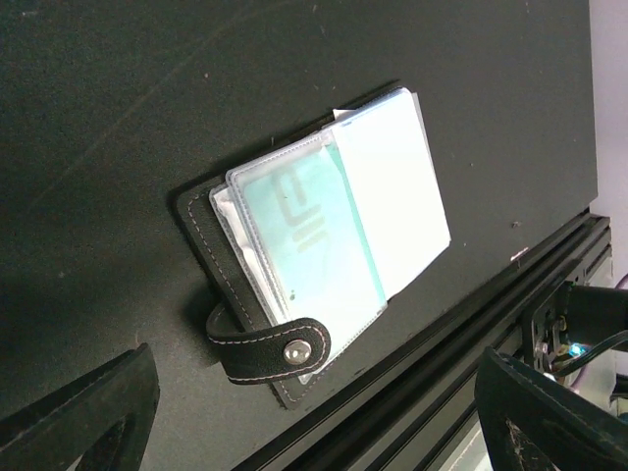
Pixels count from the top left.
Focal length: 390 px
(1) camera to the teal plastic card at <314, 245> distance pls
a: 10.2 cm b: 16.4 cm
Solution: b
(2) What depth would a depth sensor at the camera report for the pale blue-white card at <392, 196>?
a: 11.9 cm b: 19.9 cm
Solution: b
(3) need distance the pale blue-white card at <392, 196> to the teal plastic card at <314, 245>
a: 5.9 cm b: 1.7 cm c: 3.1 cm
Solution: a
(4) What distance is point <331, 188> from the camera at?
a: 25.3 cm b: 17.0 cm c: 11.4 cm d: 7.7 cm
Solution: b
(5) Point <47, 285> and point <401, 26>: how much farther off is the second one?
a: 5.8 cm b: 11.6 cm c: 4.1 cm d: 8.2 cm
Solution: b
(6) Relative to point <91, 390>, how far back does point <49, 381> sit?
a: 3.8 cm b: 2.0 cm
Solution: a
(7) distance from camera to point <219, 283>?
a: 14.0 cm b: 28.4 cm
Solution: a
(8) Camera-to-point <422, 233> range?
a: 21.7 cm b: 11.9 cm
Solution: a
